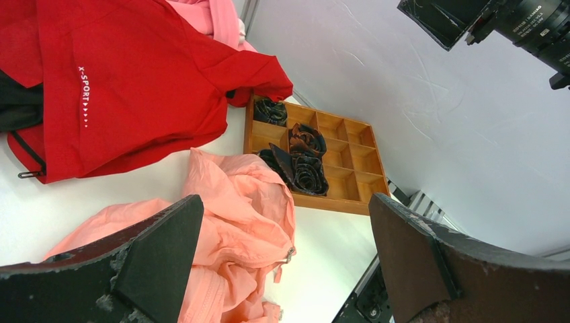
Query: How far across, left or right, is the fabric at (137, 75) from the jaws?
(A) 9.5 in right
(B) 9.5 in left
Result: B
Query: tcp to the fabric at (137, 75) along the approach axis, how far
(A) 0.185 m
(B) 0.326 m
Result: B
